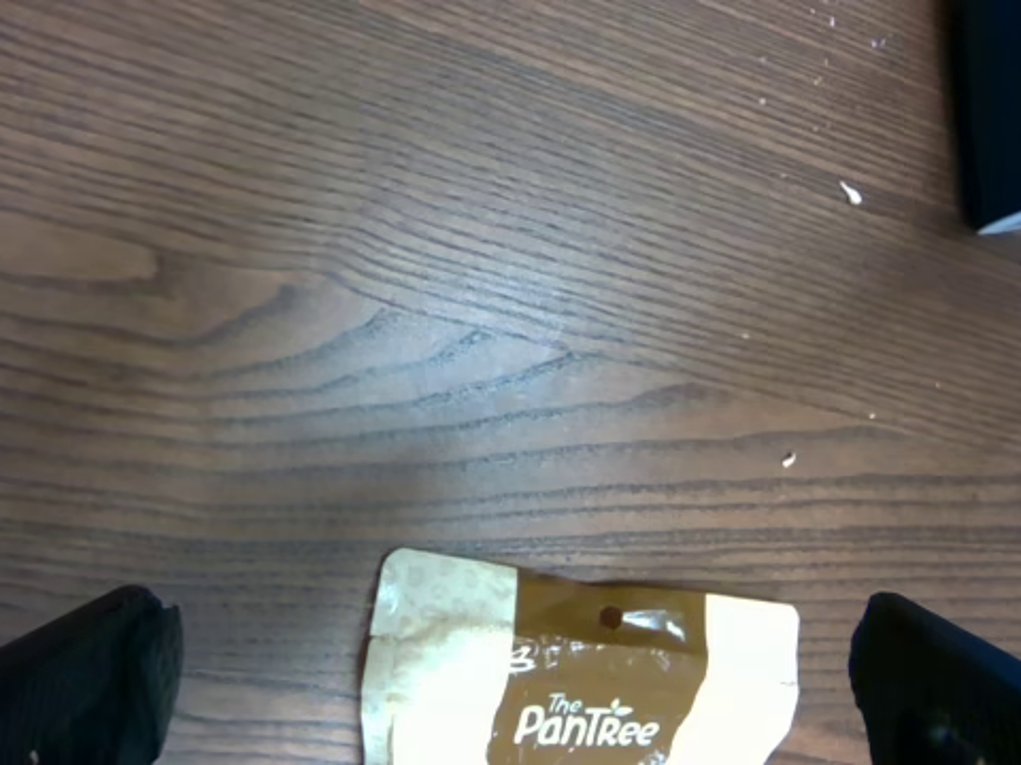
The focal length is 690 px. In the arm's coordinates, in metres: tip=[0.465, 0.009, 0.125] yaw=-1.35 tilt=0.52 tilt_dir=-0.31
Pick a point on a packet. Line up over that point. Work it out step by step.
Packet: pixel (534, 670)
Spot straight below the gripper: (379, 485)
Gap right in the image ≈ 0.047 m
Gap up in the image ≈ -0.057 m
Image right, in the arm's axes = (cos(yaw), sin(yaw)) = (cos(-1.35), sin(-1.35)) = (0.219, -0.976)
Image up, in the arm's axes = (-sin(yaw), cos(yaw)) = (0.976, 0.219)
Move = gap right × image right + gap up × image up = 0.047 × (0.219, -0.976) + (-0.057) × (0.976, 0.219) = (-0.045, -0.058) m
Goal = tip + move = (0.465, 0.009) + (-0.045, -0.058) = (0.420, -0.049) m
Length of the move = √((-0.045)² + (-0.058)²) = 0.073 m
Lined up before moving (within 0.02 m)? 0.073 ≥ 0.02, so no
